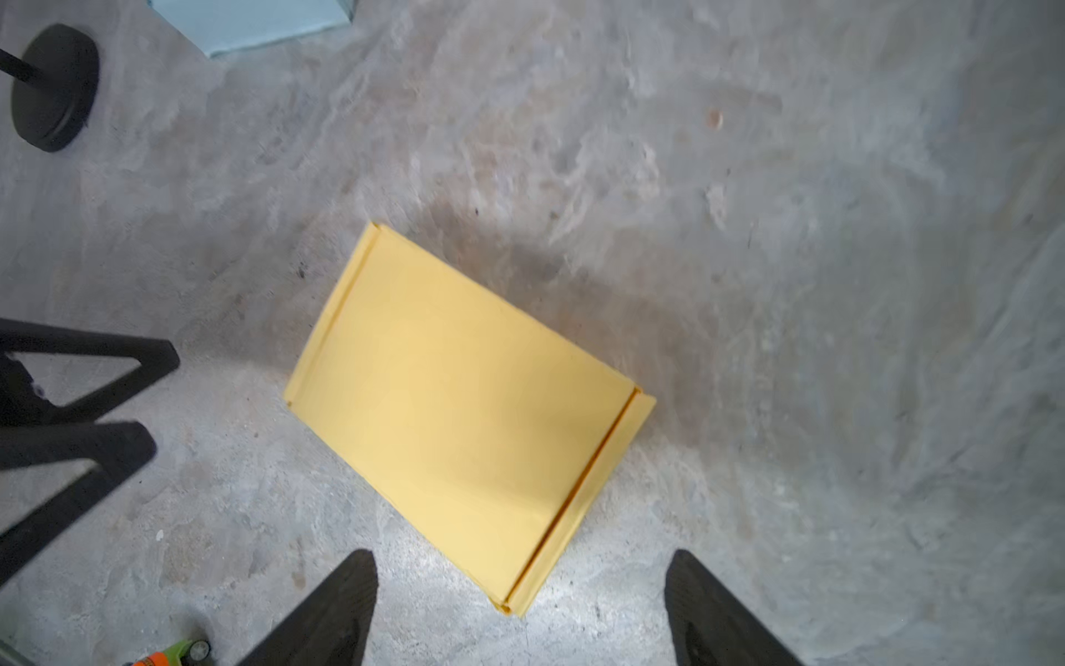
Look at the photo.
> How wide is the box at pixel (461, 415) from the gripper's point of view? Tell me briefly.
Around 10.2 cm, I'd say.
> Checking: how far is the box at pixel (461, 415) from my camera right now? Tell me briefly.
Close to 16.6 cm.
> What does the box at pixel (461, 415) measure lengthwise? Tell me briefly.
Around 15.9 cm long.
